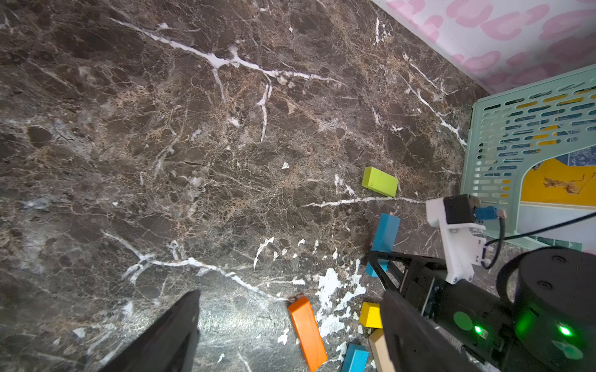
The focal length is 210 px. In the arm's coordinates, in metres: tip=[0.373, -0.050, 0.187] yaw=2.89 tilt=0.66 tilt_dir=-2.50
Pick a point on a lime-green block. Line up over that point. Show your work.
Lime-green block: pixel (381, 182)
Spot straight below the gripper: (228, 235)
Error right in the picture ~ 0.231 m
Error up in the picture ~ 0.062 m
Picture right, in the arm's axes = (cos(yaw), sin(yaw)) = (cos(2.89), sin(2.89)) = (-0.969, 0.249)
Picture up, in the arm's axes = (-sin(yaw), cos(yaw)) = (-0.249, -0.969)
Move = error right * picture right + error up * picture up = 0.231 * (-0.969, 0.249) + 0.062 * (-0.249, -0.969) = (-0.239, -0.003) m
Goal = tip + move = (0.373, -0.050) + (-0.239, -0.003) = (0.134, -0.053) m
Length of the move = sqrt((-0.239)**2 + (-0.003)**2) = 0.239 m
Lined up to begin with (within 0.02 m)? 0.239 >= 0.02, so no
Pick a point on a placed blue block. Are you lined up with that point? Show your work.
Placed blue block: pixel (357, 354)
Spot straight below the gripper: (228, 235)
Error right in the picture ~ 0.187 m
Error up in the picture ~ -0.183 m
Picture right, in the arm's axes = (cos(yaw), sin(yaw)) = (cos(2.89), sin(2.89)) = (-0.969, 0.249)
Picture up, in the arm's axes = (-sin(yaw), cos(yaw)) = (-0.249, -0.969)
Move = error right * picture right + error up * picture up = 0.187 * (-0.969, 0.249) + (-0.183) * (-0.249, -0.969) = (-0.136, 0.224) m
Goal = tip + move = (0.373, -0.050) + (-0.136, 0.224) = (0.237, 0.174) m
Length of the move = sqrt((-0.136)**2 + 0.224**2) = 0.262 m
Lined up (within 0.02 m)? 0.262 >= 0.02, so no
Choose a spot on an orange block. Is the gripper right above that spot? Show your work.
Orange block: pixel (301, 309)
Spot straight below the gripper: (228, 235)
Error right in the picture ~ 0.093 m
Error up in the picture ~ -0.099 m
Picture right, in the arm's axes = (cos(yaw), sin(yaw)) = (cos(2.89), sin(2.89)) = (-0.969, 0.249)
Picture up, in the arm's axes = (-sin(yaw), cos(yaw)) = (-0.249, -0.969)
Move = error right * picture right + error up * picture up = 0.093 * (-0.969, 0.249) + (-0.099) * (-0.249, -0.969) = (-0.065, 0.119) m
Goal = tip + move = (0.373, -0.050) + (-0.065, 0.119) = (0.308, 0.069) m
Length of the move = sqrt((-0.065)**2 + 0.119**2) = 0.136 m
Lined up (within 0.02 m)? 0.136 >= 0.02, so no
